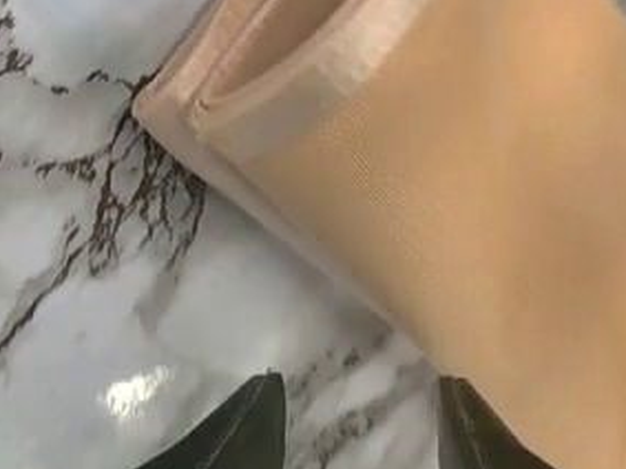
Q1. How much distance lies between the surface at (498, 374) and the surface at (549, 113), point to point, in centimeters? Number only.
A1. 5.1

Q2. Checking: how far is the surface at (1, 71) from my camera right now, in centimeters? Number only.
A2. 15.3

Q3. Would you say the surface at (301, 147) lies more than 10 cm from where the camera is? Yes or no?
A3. yes

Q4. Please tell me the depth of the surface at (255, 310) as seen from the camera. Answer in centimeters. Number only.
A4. 17.9

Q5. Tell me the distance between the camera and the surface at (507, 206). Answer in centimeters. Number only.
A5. 15.5

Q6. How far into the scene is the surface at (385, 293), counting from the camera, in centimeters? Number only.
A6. 15.3

